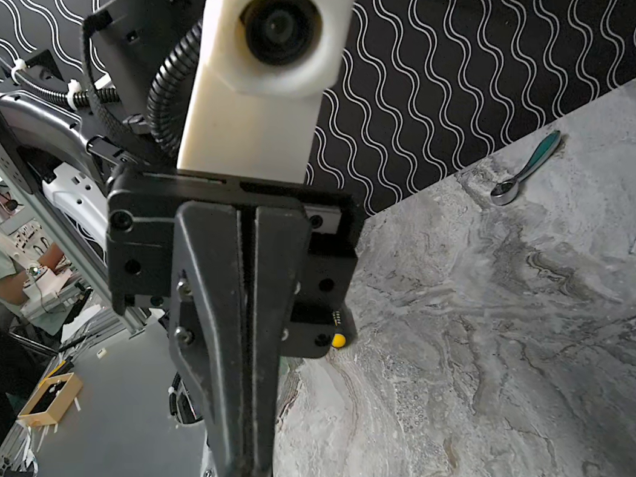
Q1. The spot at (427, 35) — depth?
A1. 28.1 in

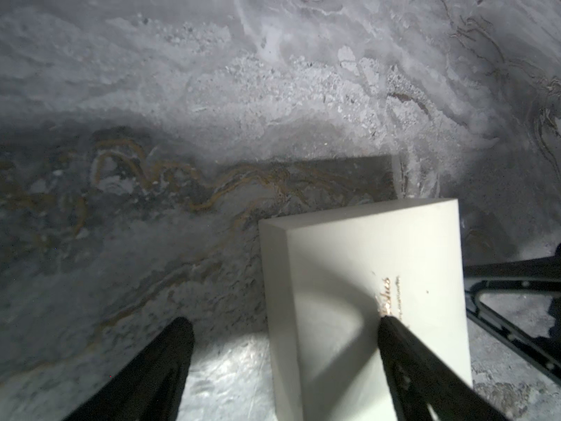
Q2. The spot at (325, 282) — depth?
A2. 3.4 in

